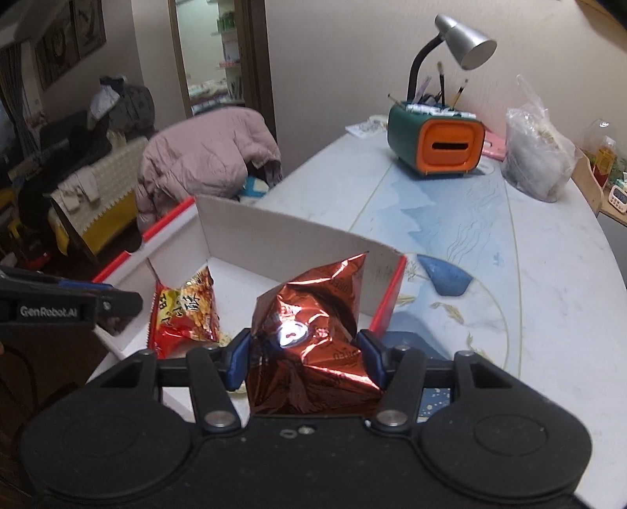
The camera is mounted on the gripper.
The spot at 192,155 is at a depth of 89.5 cm.
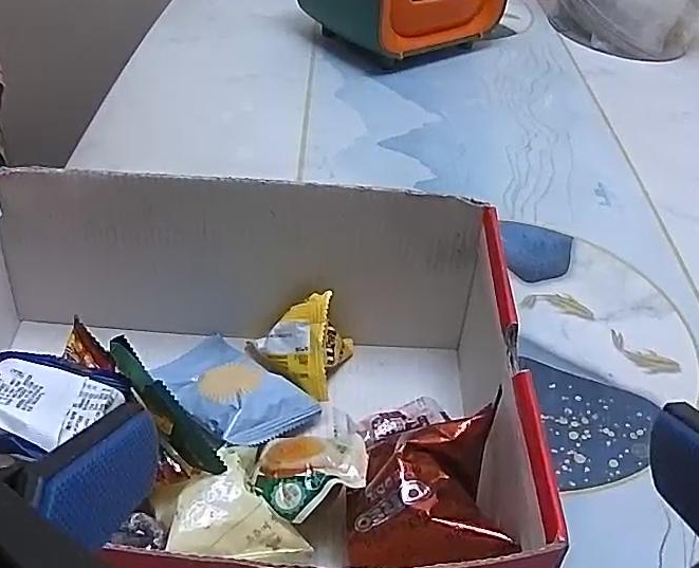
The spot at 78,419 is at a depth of 29.5 cm.
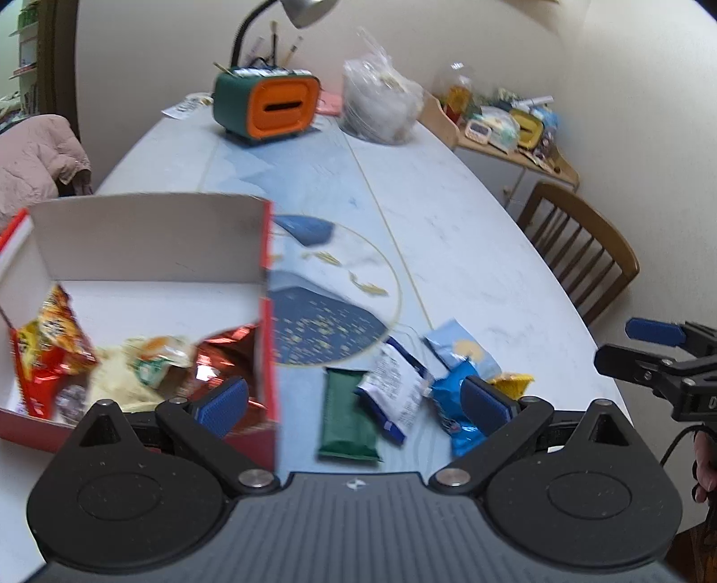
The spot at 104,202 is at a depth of 24.1 cm.
